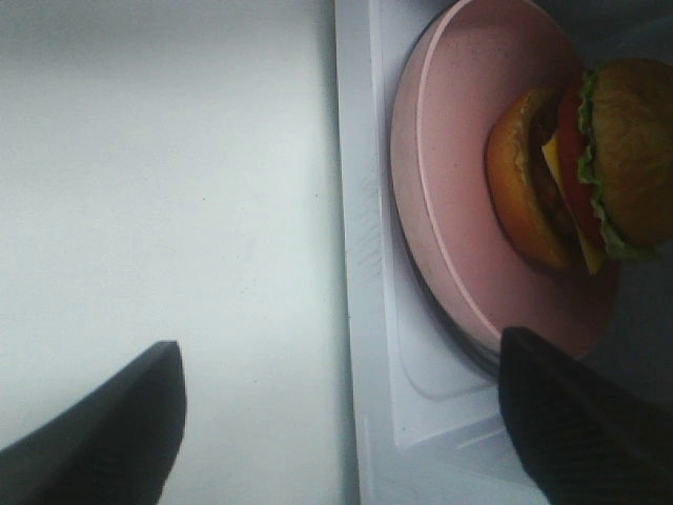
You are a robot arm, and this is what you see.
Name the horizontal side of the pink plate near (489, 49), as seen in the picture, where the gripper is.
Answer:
left
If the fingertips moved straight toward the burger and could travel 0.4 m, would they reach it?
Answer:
yes
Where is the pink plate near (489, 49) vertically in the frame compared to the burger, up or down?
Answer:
up
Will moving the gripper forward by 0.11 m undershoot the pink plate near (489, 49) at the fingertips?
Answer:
yes
